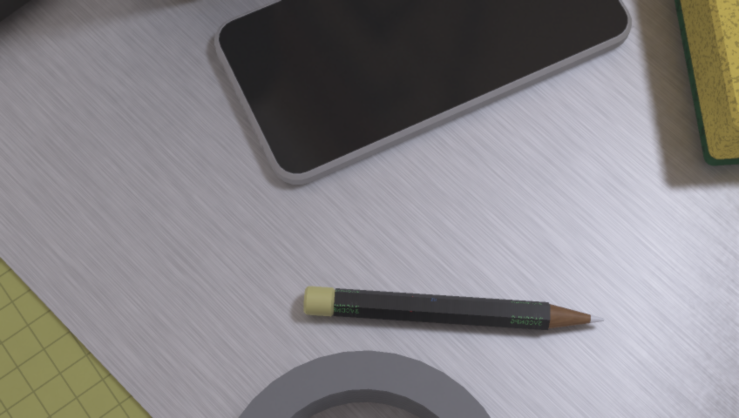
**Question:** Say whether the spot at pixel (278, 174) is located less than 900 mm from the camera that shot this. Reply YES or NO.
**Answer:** YES

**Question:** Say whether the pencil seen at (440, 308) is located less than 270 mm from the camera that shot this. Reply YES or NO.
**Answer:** NO

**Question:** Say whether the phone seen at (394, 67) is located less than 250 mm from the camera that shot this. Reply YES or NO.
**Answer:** NO

